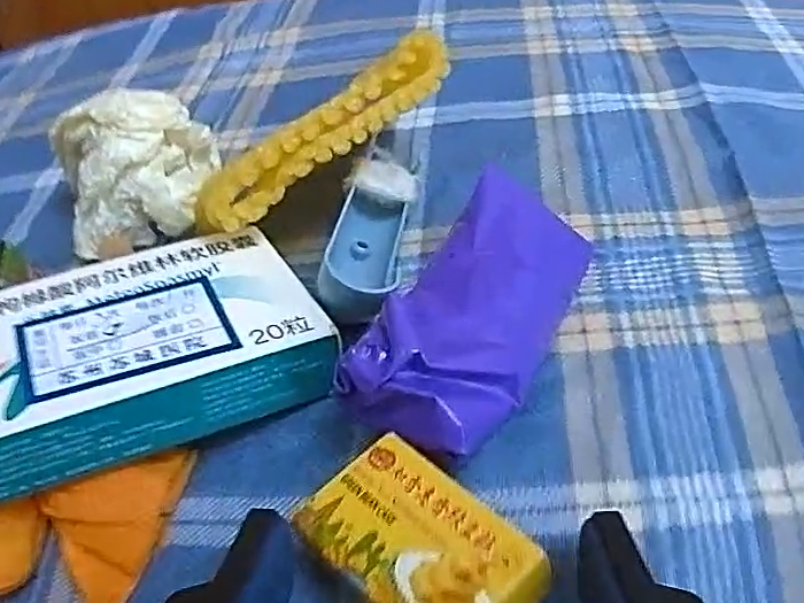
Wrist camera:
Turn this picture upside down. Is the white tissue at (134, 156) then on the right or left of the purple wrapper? Right.
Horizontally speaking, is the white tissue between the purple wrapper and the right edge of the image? No.
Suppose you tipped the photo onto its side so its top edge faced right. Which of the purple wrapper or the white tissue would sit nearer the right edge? The white tissue.
